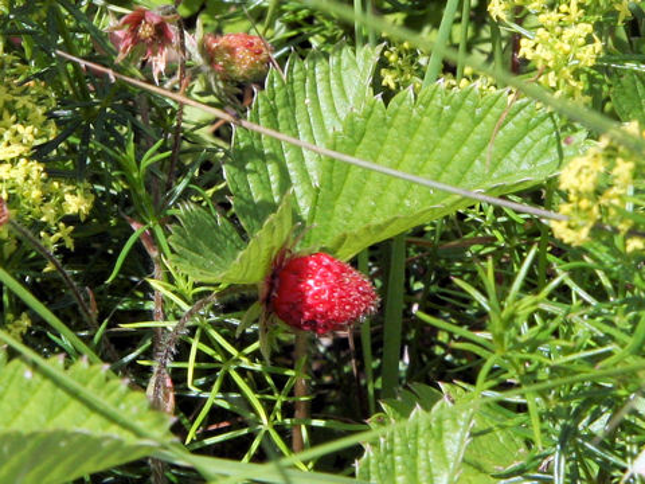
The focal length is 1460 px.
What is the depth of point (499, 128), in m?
0.207
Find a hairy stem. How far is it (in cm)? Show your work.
Pixel: (300, 391)
Edges: (297, 452), (301, 331)
Size in pixels = sqrt((301 - 297)^2 + (452 - 331)^2) = 121 px
True size ≈ 1.7 cm
Distance from the camera = focal length * true size / size in pixels = 1460 * 1.7 / 121 = 20.5 cm
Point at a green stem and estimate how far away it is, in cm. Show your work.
Pixel: (394, 317)
Edges: (389, 397), (401, 234)
Size in pixels = sqrt((401 - 389)^2 + (397 - 234)^2) = 163 px
True size ≈ 2.4 cm
Distance from the camera = focal length * true size / size in pixels = 1460 * 2.4 / 163 = 21.5 cm
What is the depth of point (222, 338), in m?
0.201
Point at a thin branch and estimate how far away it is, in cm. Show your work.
Pixel: (325, 151)
Edges: (59, 54), (567, 219)
Size in pixels = sqrt((567 - 59)^2 + (219 - 54)^2) = 534 px
True size ≈ 6.2 cm
Distance from the camera = focal length * true size / size in pixels = 1460 * 6.2 / 534 = 17.0 cm
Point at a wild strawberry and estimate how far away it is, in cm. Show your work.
Pixel: (320, 293)
Edges: (272, 288), (378, 300)
Size in pixels = sqrt((378 - 272)^2 + (300 - 288)^2) = 107 px
True size ≈ 1.4 cm
Distance from the camera = focal length * true size / size in pixels = 1460 * 1.4 / 107 = 19.1 cm
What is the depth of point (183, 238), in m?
0.199
